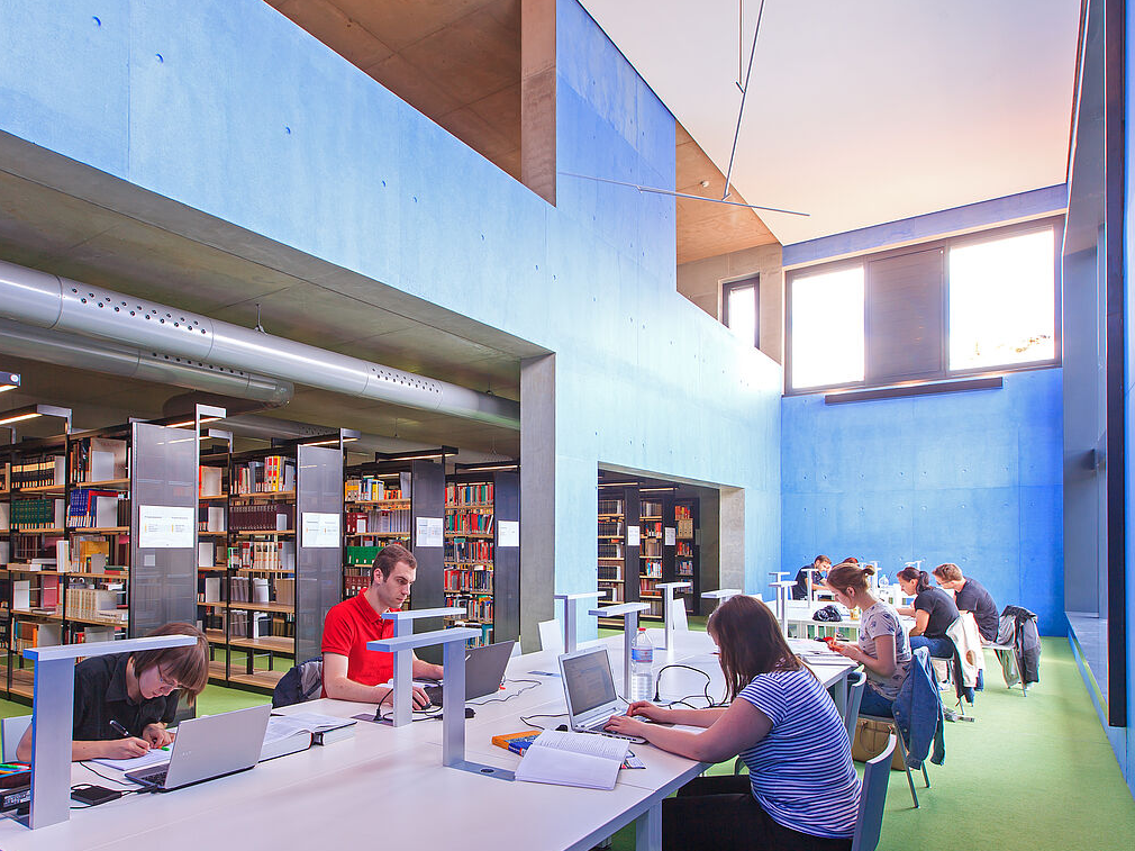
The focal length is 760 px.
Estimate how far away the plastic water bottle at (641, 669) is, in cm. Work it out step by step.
Opposite edges: (642, 628), (643, 700)
Real size ≈ 35.0 cm
Apparent size = sqrt((643 - 642)^2 + (700 - 628)^2) = 72 px
Depth = focal length * real size / apparent size = 760 * 35.0 / 72 = 369.4 cm
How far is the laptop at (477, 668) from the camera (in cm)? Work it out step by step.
Opposite edges: (431, 701), (515, 642)
Real size ≈ 43.9 cm
Apparent size = sqrt((515 - 431)^2 + (701 - 642)^2) = 103 px
Depth = focal length * real size / apparent size = 760 * 43.9 / 103 = 323.9 cm
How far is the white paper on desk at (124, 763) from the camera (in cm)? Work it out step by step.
Opposite edges: (90, 768), (171, 754)
Real size ≈ 24.8 cm
Apparent size = sqrt((171 - 90)^2 + (768 - 754)^2) = 82 px
Depth = focal length * real size / apparent size = 760 * 24.8 / 82 = 229.9 cm
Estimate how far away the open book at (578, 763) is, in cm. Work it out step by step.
Opposite edges: (524, 753), (622, 764)
Real size ≈ 28.3 cm
Apparent size = sqrt((622 - 524)^2 + (764 - 753)^2) = 99 px
Depth = focal length * real size / apparent size = 760 * 28.3 / 99 = 217.3 cm
